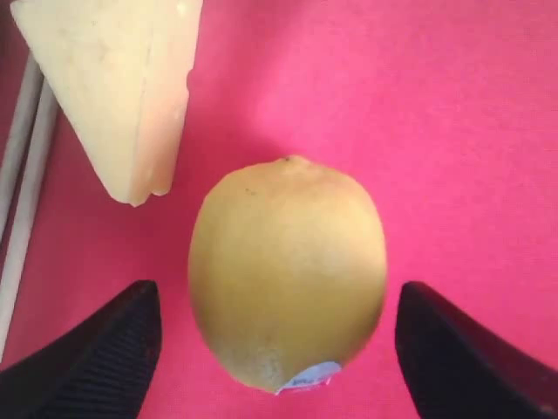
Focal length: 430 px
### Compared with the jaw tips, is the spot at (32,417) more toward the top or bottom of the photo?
The spot at (32,417) is closer to the bottom edge than the jaw tips.

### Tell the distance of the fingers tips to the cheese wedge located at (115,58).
Approximately 3.3 inches.

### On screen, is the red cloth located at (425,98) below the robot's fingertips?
No.

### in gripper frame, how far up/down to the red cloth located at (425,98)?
The gripper's vertical error to the red cloth located at (425,98), expressed in its own frame, is 2.0 inches up.

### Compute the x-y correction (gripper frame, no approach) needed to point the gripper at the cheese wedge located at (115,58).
It's 1.8 inches to the left and 2.5 inches up in the gripper's frame.

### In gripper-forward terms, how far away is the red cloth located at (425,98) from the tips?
It's 1.4 inches.

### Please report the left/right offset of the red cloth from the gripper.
Just about 1.9 inches to the right.

